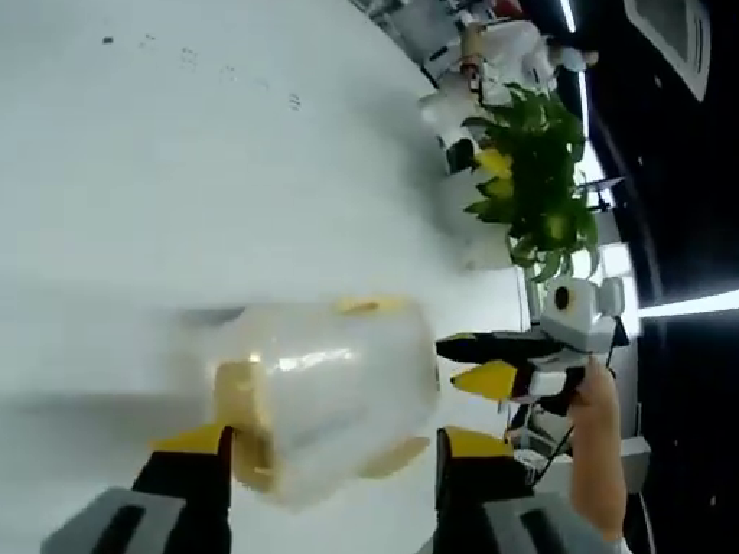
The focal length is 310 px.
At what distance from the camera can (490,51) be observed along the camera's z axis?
2.854 feet

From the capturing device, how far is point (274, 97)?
0.866 ft

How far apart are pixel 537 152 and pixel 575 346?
0.991 feet

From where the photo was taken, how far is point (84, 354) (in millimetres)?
102

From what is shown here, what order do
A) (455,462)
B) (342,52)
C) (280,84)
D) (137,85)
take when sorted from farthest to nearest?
1. (342,52)
2. (280,84)
3. (137,85)
4. (455,462)

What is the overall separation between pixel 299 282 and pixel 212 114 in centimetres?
16.1

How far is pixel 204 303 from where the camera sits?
173 millimetres

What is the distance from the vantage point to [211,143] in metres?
0.20

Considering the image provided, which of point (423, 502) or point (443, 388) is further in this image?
point (443, 388)

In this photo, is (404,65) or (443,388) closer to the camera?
(443,388)

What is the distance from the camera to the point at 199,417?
0.15 metres

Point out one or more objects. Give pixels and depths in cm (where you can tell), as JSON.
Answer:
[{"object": "potted plant", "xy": [536, 183], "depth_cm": 40.8}, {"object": "clear plastic container", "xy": [319, 400]}]

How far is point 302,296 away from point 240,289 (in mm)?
59

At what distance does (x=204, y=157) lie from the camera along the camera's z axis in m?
0.19

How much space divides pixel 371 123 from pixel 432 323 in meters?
0.31

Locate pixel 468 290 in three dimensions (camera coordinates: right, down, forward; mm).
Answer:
(208, 27, 617)

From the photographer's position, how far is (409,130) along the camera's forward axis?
1.815 feet

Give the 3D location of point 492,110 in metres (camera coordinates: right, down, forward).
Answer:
(0.218, -0.284, 0.436)
